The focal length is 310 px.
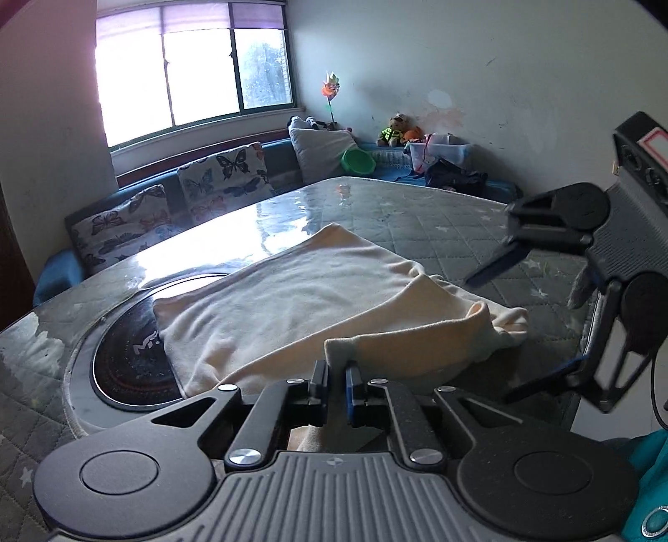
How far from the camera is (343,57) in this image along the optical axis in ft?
7.24

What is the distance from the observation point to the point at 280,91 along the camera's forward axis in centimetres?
271.0

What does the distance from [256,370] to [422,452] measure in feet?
0.54

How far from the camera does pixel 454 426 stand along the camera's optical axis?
7.6 cm

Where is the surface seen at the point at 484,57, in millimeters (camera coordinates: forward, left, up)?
(1446, -993, 1584)

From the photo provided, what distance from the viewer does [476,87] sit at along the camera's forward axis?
161.8cm

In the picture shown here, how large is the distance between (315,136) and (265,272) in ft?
6.85

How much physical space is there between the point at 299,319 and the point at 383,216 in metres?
0.30

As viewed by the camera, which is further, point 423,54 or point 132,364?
point 423,54

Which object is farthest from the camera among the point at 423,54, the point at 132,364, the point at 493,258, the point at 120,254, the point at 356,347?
the point at 423,54

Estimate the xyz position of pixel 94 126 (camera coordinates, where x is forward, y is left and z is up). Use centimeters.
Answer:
(122.0, 144.0, 99.7)

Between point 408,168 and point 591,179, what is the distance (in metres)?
1.35

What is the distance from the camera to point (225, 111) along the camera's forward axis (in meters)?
2.42

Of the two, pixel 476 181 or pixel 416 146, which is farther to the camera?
pixel 416 146

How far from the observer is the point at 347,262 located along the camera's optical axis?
0.37 metres

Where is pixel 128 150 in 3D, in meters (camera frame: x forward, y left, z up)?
(1.842, 1.628, 1.124)

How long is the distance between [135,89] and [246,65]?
1.14 metres

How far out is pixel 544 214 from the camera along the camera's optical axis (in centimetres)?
18.3

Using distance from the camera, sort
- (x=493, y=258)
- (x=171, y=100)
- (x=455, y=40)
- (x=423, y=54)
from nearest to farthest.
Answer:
(x=493, y=258) < (x=455, y=40) < (x=423, y=54) < (x=171, y=100)

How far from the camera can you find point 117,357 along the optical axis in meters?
0.28

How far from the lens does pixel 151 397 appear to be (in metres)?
0.23

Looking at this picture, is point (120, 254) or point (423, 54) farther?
point (423, 54)

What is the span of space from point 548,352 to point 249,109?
3.16 meters
